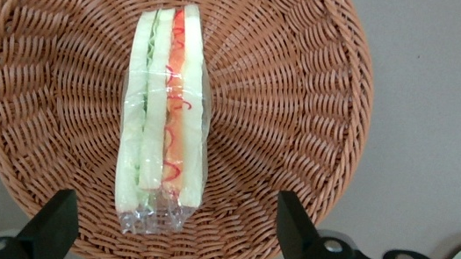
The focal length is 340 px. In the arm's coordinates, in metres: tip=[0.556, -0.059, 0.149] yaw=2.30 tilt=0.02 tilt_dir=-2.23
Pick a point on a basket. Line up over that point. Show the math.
Basket: at (291, 46)
Spot straight below the gripper: (183, 174)
Offset right in the picture ≈ 0.085 m
Offset up in the picture ≈ 0.067 m
Picture right, in the arm's axes = (cos(yaw), sin(yaw)) = (cos(2.30), sin(2.30)) = (-0.666, 0.746)
Picture up, in the arm's axes = (-sin(yaw), cos(yaw)) = (-0.746, -0.666)
Move = offset right × picture right + offset up × picture up = 0.085 × (-0.666, 0.746) + 0.067 × (-0.746, -0.666) = (-0.107, 0.019) m
Target = tip + move = (0.556, -0.059) + (-0.107, 0.019) = (0.449, -0.040) m
Distance to move = √((-0.107)² + 0.019²) = 0.109 m
Lined up before moving (within 0.02 m)? 0.109 ≥ 0.02, so no
